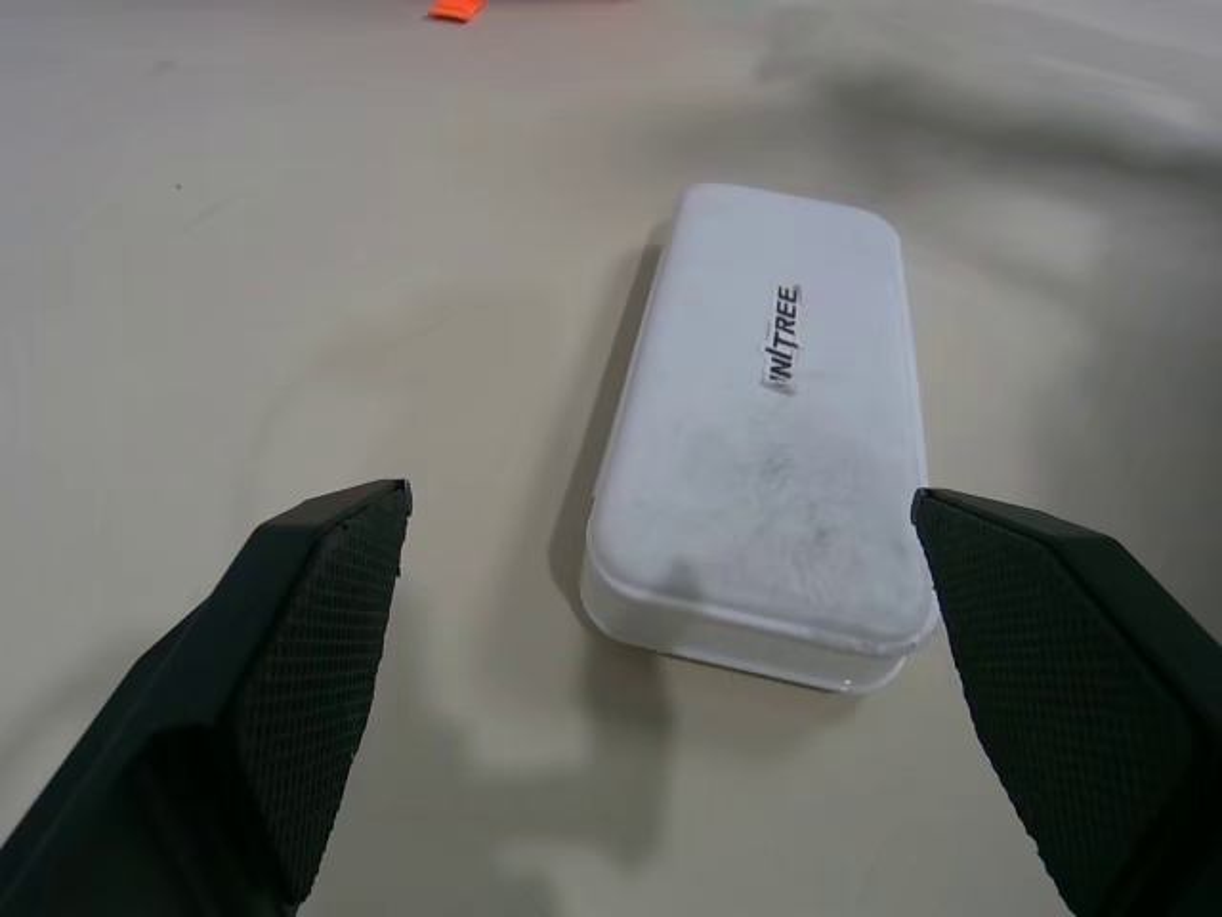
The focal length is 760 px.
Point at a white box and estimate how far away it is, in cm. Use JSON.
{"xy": [753, 545], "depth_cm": 16.9}
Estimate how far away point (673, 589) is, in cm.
16.3
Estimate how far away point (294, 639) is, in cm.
6.7
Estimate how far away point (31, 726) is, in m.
0.17
